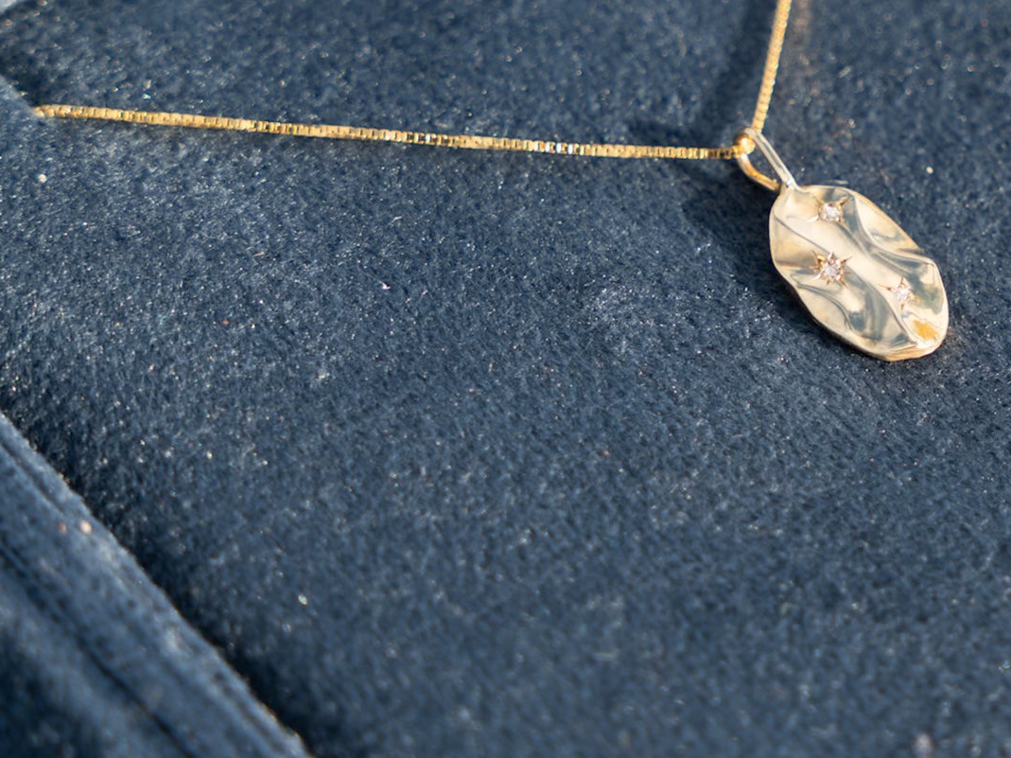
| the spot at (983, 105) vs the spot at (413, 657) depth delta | 26mm. |
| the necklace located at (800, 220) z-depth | 167mm. |
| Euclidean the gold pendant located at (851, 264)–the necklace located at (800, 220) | 5mm. |
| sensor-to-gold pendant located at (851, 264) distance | 165mm. |
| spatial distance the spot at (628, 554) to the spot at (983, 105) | 43mm. |
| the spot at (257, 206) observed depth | 167mm. |
